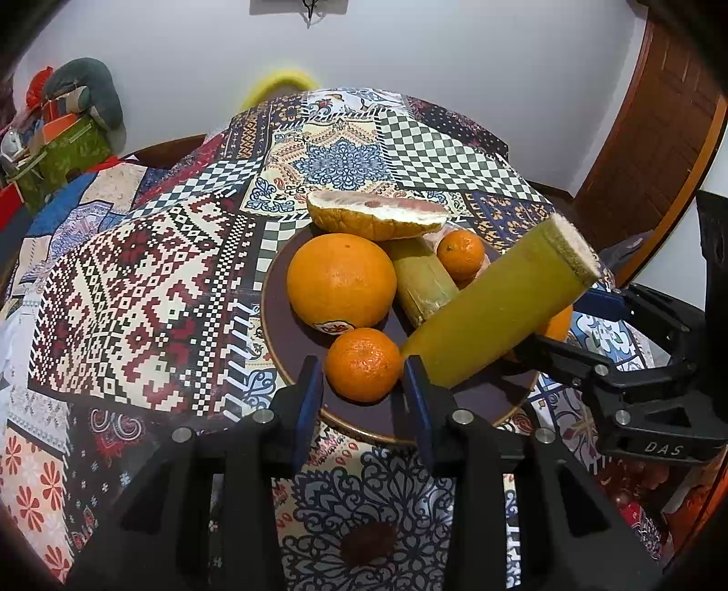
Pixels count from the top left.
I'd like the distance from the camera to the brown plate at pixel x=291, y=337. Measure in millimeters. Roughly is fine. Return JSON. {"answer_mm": 152}
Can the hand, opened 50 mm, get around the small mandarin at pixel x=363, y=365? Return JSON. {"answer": true}
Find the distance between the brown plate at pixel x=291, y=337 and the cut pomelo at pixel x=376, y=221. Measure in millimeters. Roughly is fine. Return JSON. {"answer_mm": 83}
